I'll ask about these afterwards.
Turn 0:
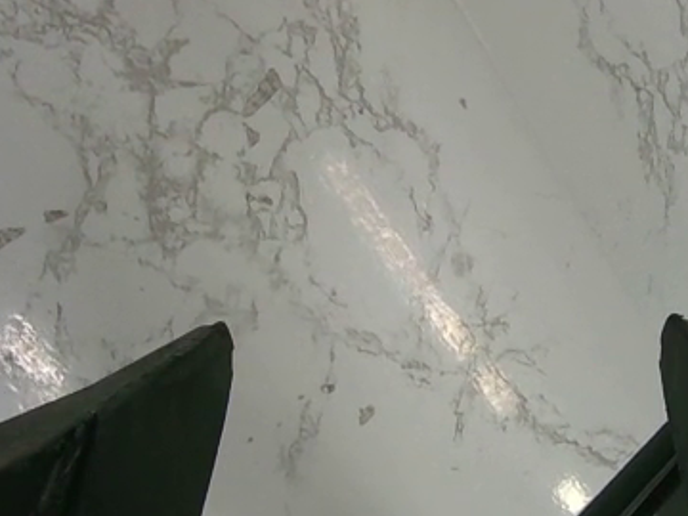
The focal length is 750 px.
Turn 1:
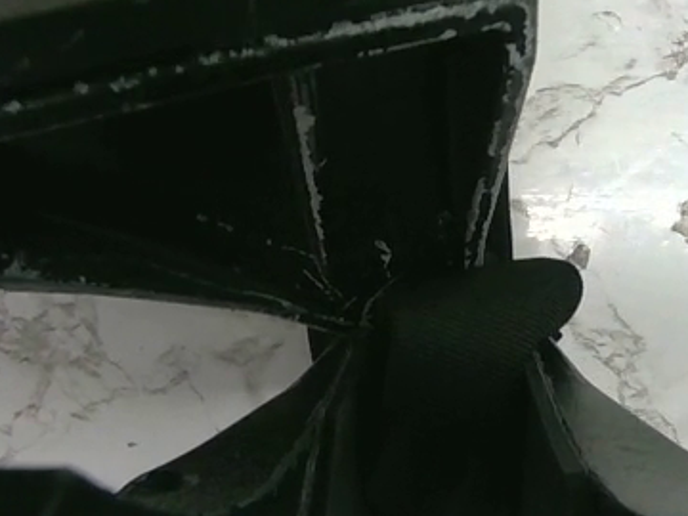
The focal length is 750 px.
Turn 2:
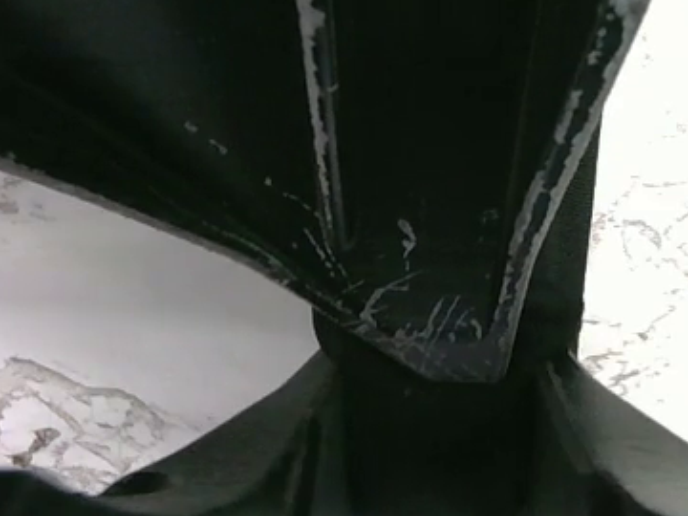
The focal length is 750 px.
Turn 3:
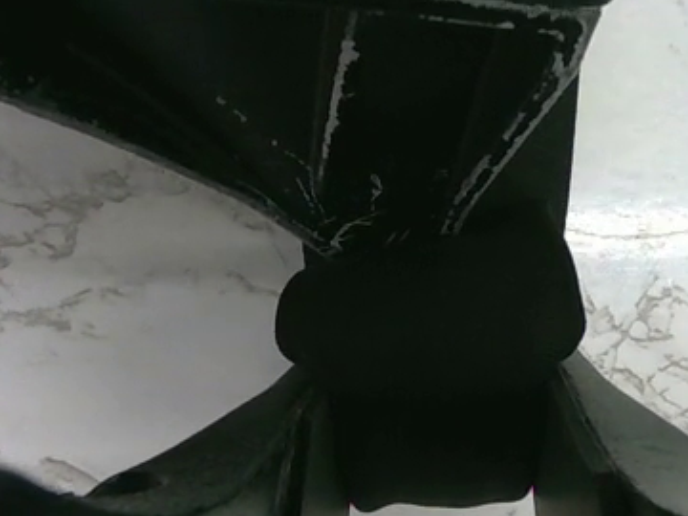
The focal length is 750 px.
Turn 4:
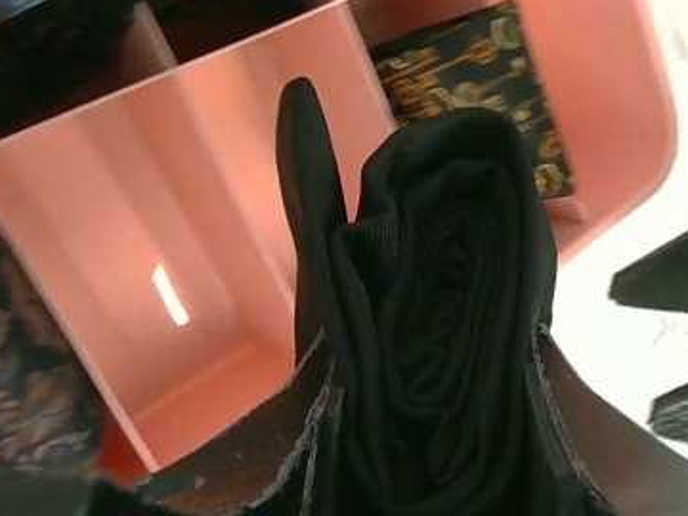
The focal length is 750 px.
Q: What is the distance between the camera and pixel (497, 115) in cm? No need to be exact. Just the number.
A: 14
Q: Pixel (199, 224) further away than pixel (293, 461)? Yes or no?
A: Yes
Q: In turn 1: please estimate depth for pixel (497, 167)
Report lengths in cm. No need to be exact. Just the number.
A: 10
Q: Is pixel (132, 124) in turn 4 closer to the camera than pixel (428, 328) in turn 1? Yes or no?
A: No
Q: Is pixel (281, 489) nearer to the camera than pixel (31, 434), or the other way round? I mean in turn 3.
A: pixel (281, 489)
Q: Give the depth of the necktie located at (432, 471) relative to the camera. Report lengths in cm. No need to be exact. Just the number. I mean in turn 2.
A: 13
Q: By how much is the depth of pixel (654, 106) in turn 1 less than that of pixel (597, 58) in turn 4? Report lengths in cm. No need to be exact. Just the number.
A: 16
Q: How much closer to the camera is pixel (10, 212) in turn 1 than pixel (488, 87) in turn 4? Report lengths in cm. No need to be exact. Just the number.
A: 16
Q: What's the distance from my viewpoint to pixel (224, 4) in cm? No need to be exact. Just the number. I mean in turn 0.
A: 36
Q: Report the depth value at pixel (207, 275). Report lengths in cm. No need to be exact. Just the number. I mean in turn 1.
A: 10
